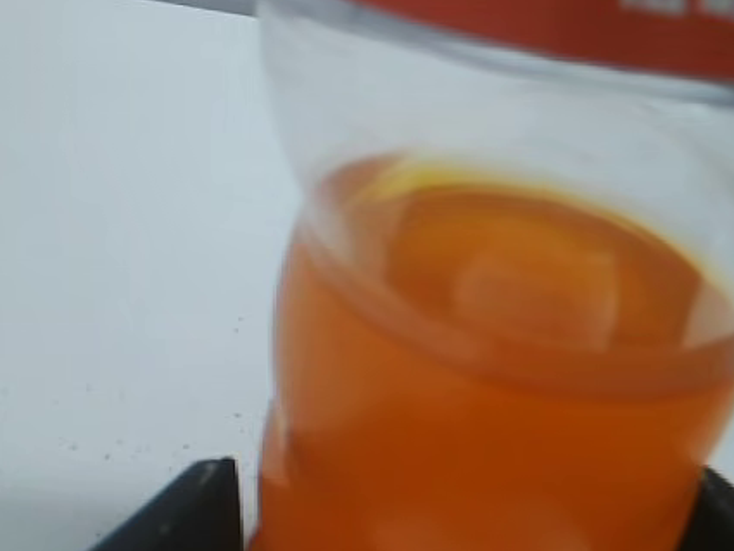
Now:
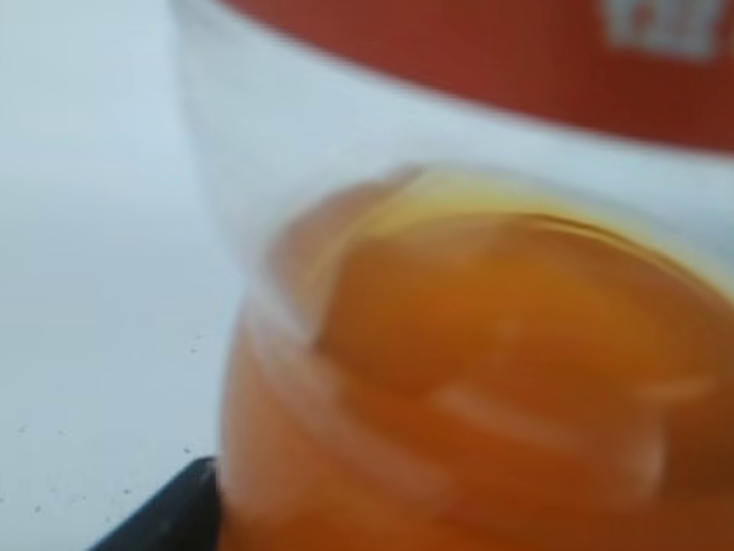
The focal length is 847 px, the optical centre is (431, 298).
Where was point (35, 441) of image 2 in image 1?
[100, 399]
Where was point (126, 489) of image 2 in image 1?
[185, 445]
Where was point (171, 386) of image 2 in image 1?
[220, 360]
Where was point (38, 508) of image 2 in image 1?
[107, 456]
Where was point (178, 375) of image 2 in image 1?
[226, 351]
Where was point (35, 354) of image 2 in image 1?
[95, 326]
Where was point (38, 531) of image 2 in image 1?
[108, 475]
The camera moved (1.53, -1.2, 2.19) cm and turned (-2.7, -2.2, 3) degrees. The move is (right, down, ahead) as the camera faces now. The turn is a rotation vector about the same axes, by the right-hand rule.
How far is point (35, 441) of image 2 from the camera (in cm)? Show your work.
In image 1: (100, 399)
Lens distortion: small
Corrected for the turn = (100, 399) rotated by (2.7, 2.2, -3) degrees = (143, 374)
Disparity in x = 143 − 35 = 108 px
Pixels from centre = 143 − 431 = -288 px
Depth = (focal length × move right − pixels from centre × move ahead) / disparity = (847 × 1.53 − (-288) × 2.19) / 108 = (1295.91 − (-630.72)) / 108 = 1926.63 / 108 = 17.8 cm
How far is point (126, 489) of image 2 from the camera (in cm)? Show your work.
In image 1: (185, 445)
Lens distortion: small
Corrected for the turn = (185, 445) rotated by (2.7, 2.2, -3) degrees = (228, 415)
Disparity in x = 228 − 126 = 102 px
Pixels from centre = 228 − 431 = -203 px
Depth = (focal length × move right − pixels from centre × move ahead) / disparity = (847 × 1.53 − (-203) × 2.19) / 102 = (1295.91 − (-444.57)) / 102 = 1740.48 / 102 = 17.1 cm
